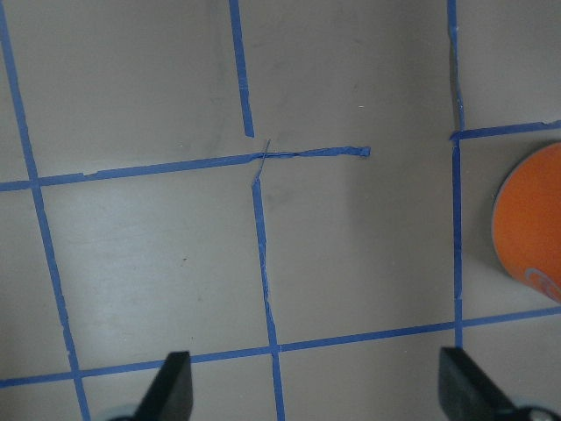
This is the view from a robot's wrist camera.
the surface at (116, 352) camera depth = 50 cm.
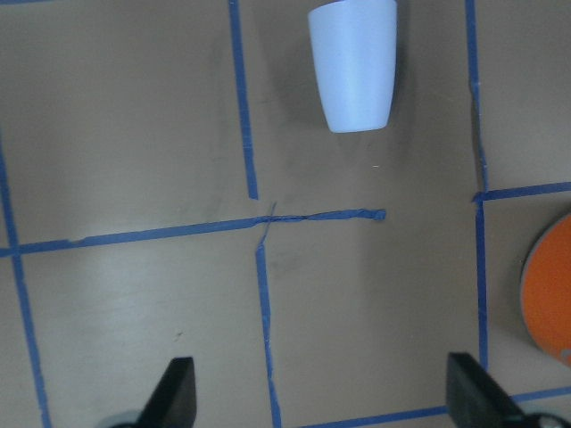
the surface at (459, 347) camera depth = 47 cm.
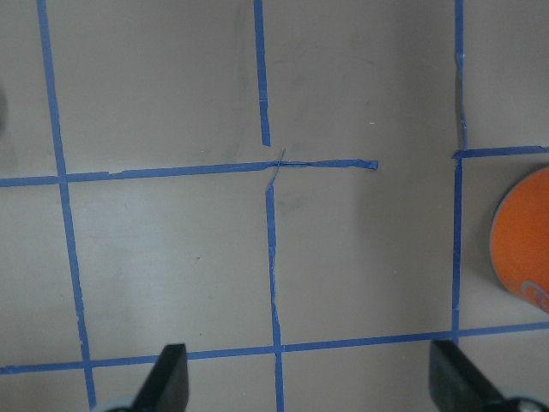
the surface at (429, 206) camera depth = 51 cm.
